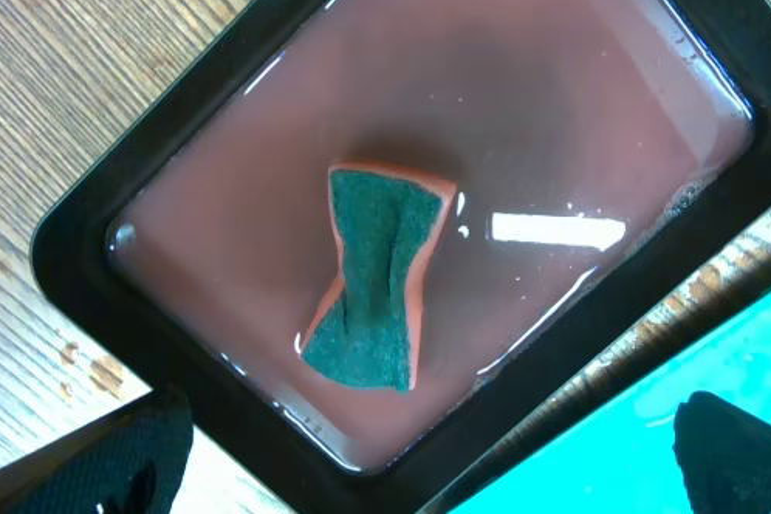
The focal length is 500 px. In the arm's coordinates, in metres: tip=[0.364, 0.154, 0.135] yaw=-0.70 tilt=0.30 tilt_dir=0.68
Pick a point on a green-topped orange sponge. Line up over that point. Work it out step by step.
Green-topped orange sponge: at (380, 279)
Where the gripper would land: (418, 273)
Gap right in the image ≈ -0.016 m
Gap up in the image ≈ -0.001 m
Image right, in the arm's axes = (cos(yaw), sin(yaw)) = (cos(-0.70), sin(-0.70)) = (0.765, -0.644)
Image up, in the arm's axes = (-sin(yaw), cos(yaw)) = (0.644, 0.765)
Move = gap right × image right + gap up × image up = -0.016 × (0.765, -0.644) + (-0.001) × (0.644, 0.765) = (-0.013, 0.010) m
New position = tip + move = (0.364, 0.154) + (-0.013, 0.010) = (0.351, 0.164) m
Distance to move = √((-0.013)² + 0.010²) = 0.016 m
Lined up before the move (within 0.02 m)? 0.016 < 0.02, so yes
